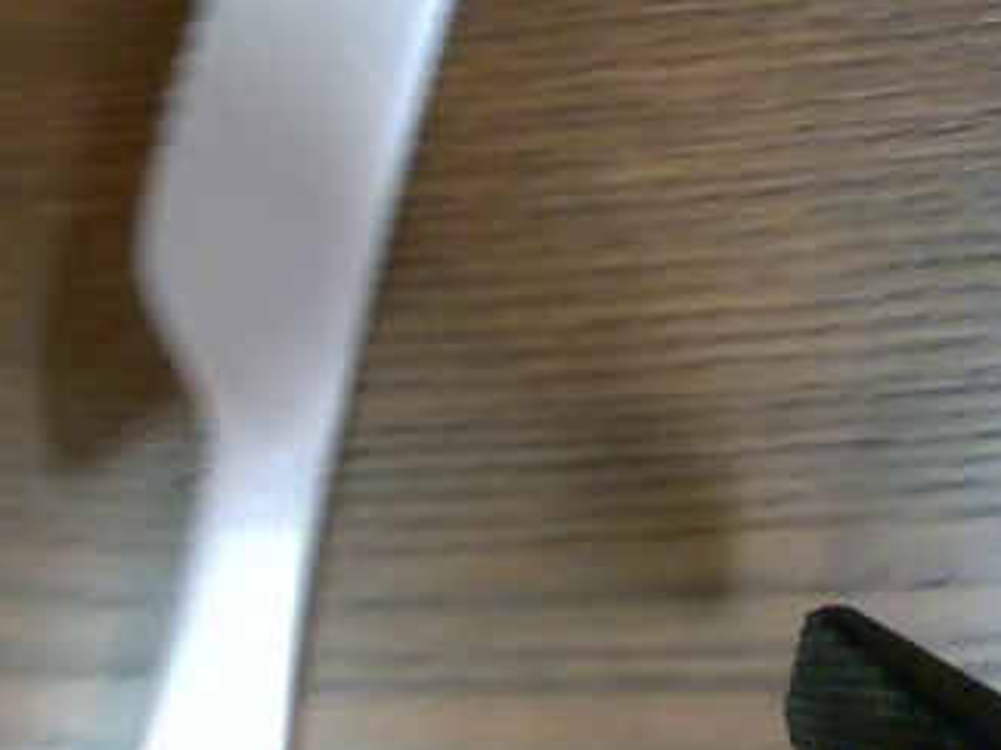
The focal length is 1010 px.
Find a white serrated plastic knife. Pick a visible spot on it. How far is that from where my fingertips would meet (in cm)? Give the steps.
Where the fingertips would meet: pixel (362, 665), depth ~ 9.5 cm
White serrated plastic knife: pixel (323, 10), depth ~ 9.4 cm
Forward = object depth - fingertip depth = 9.4 - 9.5 = -0.1 cm
Right of the fingertips ~ -0.4 cm
Down from the fingertips ~ -6.2 cm
Straight-line distance = sqrt(forward**2 + right**2 + down**2) = sqrt((-0.1)**2 + (-0.4)**2 + (-6.2)**2) = 6.2 cm
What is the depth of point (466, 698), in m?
0.115
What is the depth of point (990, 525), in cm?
10.0
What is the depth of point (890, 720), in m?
0.078
